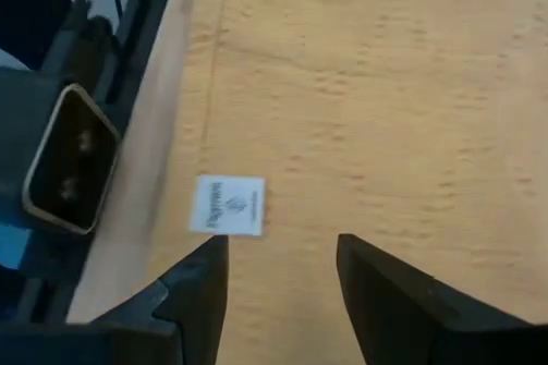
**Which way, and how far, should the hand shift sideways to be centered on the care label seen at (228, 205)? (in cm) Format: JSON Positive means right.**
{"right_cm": -2.0}

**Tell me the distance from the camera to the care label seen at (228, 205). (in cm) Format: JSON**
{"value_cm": 15.0}

